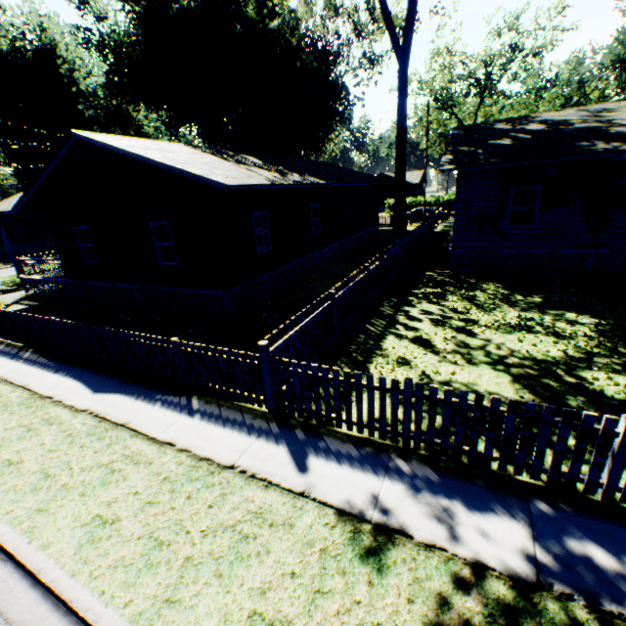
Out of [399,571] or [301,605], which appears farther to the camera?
[399,571]

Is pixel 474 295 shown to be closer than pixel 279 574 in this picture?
No

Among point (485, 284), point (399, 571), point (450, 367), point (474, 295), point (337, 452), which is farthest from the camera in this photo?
point (485, 284)

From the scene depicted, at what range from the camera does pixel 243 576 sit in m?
3.48

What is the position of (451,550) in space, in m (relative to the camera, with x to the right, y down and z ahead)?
(1.58, 2.70, 3.56)

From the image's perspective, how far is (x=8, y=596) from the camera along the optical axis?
141 inches

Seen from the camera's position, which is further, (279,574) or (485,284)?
(485,284)

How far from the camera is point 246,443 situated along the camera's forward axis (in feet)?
17.7

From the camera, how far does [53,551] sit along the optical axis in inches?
154

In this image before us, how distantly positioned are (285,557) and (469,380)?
5043mm

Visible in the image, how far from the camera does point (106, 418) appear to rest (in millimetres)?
6383

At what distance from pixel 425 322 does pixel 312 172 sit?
11.6 metres

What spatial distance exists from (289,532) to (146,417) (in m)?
3.95

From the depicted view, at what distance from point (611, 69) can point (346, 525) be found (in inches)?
3679

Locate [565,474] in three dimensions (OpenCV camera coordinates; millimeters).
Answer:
(3342, 2139, 4137)

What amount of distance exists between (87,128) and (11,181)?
2934cm

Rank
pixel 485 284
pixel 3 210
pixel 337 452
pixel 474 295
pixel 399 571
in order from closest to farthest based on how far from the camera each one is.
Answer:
pixel 399 571 → pixel 337 452 → pixel 474 295 → pixel 485 284 → pixel 3 210

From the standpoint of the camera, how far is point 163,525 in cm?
411

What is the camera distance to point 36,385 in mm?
7852

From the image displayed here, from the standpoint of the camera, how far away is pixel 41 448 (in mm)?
5688

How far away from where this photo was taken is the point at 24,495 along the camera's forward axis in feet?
15.6

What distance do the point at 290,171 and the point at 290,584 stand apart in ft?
50.4

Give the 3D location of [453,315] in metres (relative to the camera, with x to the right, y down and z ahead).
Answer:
(4.54, 0.08, 10.12)
